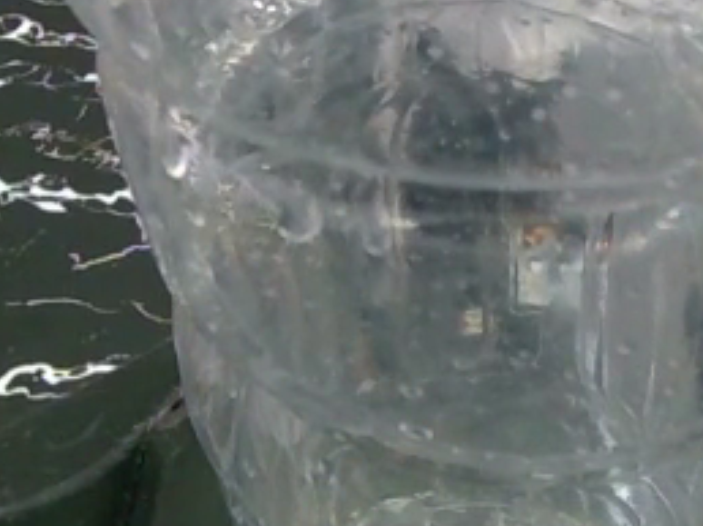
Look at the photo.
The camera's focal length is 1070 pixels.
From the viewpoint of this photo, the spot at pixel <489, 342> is 8.0 cm away.
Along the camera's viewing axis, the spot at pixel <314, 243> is 7.9 cm out.
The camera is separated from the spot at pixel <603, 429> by 8.5 cm.
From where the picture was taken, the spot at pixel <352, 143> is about 7.5 cm away.
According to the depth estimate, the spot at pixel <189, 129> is 8.0 cm from the camera.
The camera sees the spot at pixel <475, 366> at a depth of 8.2 cm.
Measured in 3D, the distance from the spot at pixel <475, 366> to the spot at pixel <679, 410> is 1.8 cm.
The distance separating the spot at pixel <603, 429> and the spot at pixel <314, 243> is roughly 2.8 cm.
